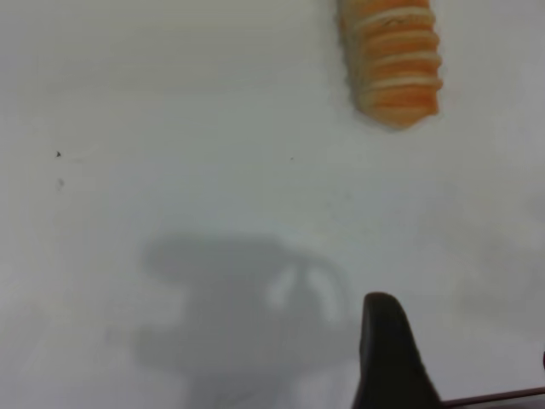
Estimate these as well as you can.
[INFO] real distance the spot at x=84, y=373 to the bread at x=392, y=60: 30 cm.
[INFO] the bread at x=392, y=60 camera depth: 36 cm.
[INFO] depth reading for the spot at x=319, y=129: 39 cm.
